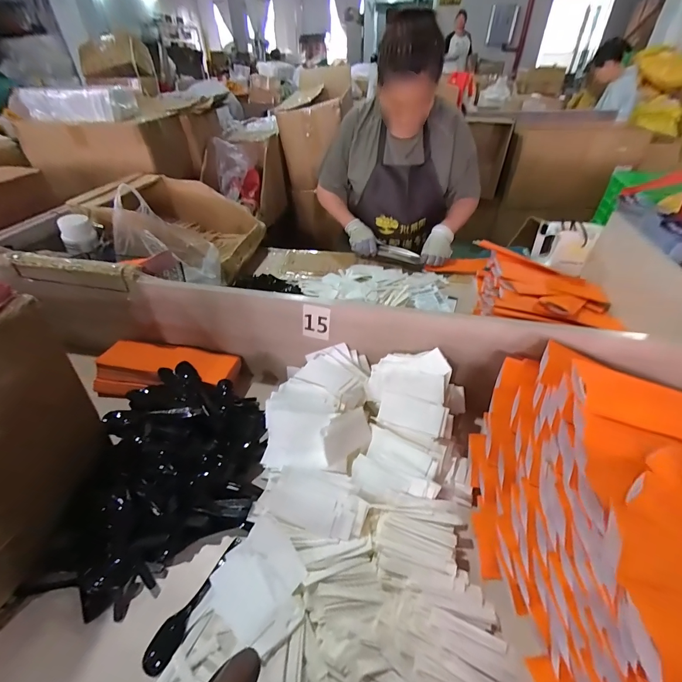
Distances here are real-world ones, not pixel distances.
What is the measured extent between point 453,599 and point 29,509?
0.515 metres

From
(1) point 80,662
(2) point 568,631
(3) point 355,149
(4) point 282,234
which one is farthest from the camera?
(4) point 282,234

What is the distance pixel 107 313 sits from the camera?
29.96 inches

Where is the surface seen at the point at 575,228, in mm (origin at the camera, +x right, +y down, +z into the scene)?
(632, -302, 931)

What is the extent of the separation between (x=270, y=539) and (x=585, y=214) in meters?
2.405

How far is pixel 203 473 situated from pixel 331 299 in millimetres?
552

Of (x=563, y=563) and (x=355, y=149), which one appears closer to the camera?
(x=563, y=563)

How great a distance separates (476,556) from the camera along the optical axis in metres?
0.471

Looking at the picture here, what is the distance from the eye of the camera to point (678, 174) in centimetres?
79.0

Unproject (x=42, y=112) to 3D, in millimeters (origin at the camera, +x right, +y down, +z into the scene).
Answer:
(-975, -746, 1130)

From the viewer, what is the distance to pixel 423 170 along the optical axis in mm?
1023

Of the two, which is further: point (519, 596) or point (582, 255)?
point (582, 255)

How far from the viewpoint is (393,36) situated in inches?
31.37

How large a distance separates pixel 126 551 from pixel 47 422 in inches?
7.95

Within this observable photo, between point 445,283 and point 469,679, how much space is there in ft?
2.712

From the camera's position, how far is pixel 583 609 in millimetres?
353

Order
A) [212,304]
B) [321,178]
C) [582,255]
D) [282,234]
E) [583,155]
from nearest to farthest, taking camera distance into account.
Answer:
[212,304] → [582,255] → [321,178] → [282,234] → [583,155]

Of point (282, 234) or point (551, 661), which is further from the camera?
point (282, 234)

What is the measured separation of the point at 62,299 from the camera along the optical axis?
0.637 meters

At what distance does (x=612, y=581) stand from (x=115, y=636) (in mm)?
546

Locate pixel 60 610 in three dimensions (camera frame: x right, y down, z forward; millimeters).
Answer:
(-346, 332, 427)

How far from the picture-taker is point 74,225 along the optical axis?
0.936m

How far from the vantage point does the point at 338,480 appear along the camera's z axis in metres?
0.480
